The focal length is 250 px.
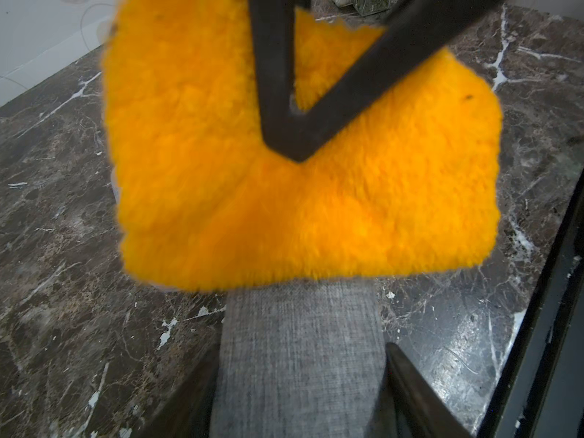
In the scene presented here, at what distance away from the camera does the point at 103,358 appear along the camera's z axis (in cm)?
21.5

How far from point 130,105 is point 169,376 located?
204 mm

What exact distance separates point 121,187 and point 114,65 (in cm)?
3.2

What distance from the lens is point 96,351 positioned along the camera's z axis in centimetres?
21.9

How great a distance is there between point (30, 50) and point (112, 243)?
16.72 inches

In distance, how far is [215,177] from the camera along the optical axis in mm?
76

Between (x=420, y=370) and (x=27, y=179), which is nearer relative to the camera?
(x=420, y=370)

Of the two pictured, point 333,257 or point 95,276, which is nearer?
point 333,257

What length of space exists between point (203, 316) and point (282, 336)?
6.34 inches

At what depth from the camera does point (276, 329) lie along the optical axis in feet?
0.27

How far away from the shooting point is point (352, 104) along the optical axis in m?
0.07

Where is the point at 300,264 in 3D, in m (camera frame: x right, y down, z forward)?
(0.003, 0.013, 0.075)

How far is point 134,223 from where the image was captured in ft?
0.24

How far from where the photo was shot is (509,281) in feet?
0.64

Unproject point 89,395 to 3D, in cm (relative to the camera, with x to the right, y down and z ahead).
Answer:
(-16.2, 13.3, 20.4)

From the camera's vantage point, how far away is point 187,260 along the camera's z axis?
7.6cm

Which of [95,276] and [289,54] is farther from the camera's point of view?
[95,276]
